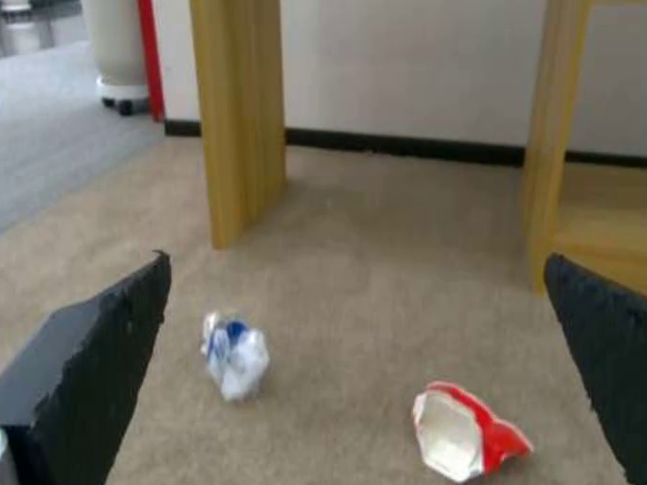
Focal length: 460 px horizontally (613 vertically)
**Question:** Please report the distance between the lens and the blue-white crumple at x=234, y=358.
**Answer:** It's about 67.5 centimeters away.

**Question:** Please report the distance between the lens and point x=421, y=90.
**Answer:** It's about 151.7 centimeters away.

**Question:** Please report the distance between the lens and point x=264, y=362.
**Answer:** It's about 66.7 centimeters away.

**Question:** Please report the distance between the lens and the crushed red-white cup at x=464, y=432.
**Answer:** It's about 56.1 centimeters away.

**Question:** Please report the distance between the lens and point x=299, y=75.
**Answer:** It's about 161.7 centimeters away.

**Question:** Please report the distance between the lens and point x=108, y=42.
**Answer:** It's about 208.6 centimeters away.

